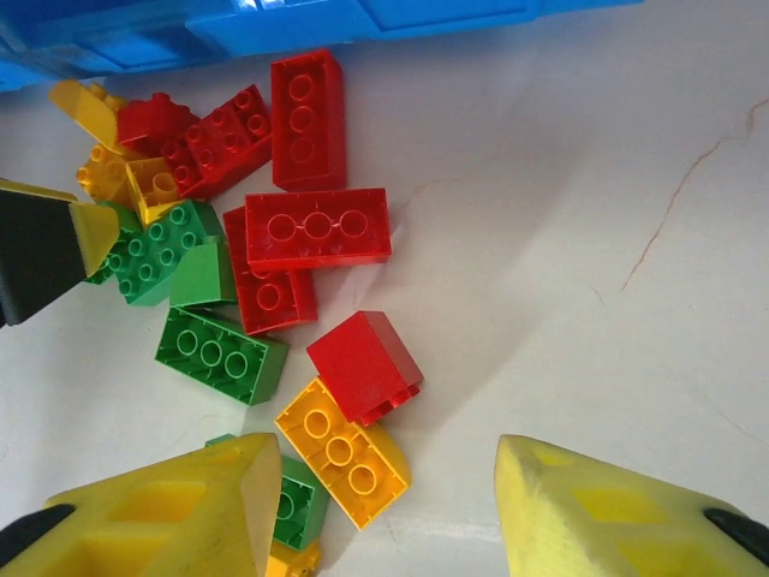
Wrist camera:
### To back off from the green studded plastic brick near (156,251), should the gripper slide right or left?
A) right
B) left
A

### In the photo, does the small green plastic brick near (209,349) need to be moved right or left to come in line with the stationary gripper?
A) left
B) right
B

### Direction in the image for moving the green studded plastic brick near (156,251) to the small green plastic brick near (209,349)? Choose up or down.
A) down
B) up
A

